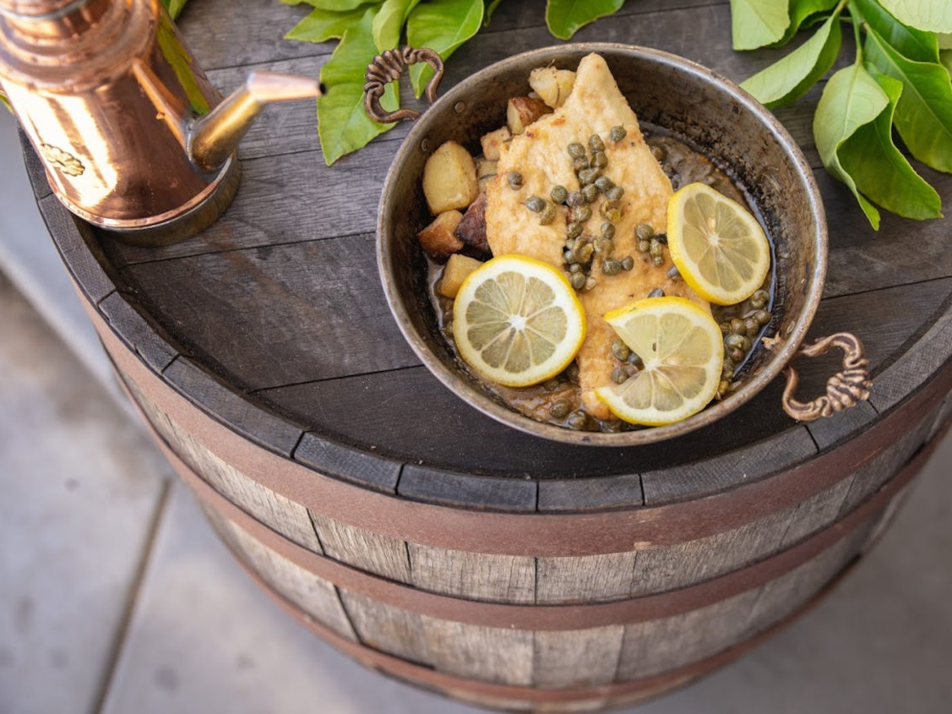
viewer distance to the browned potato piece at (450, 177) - 81.3 cm
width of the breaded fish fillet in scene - 9.7 cm
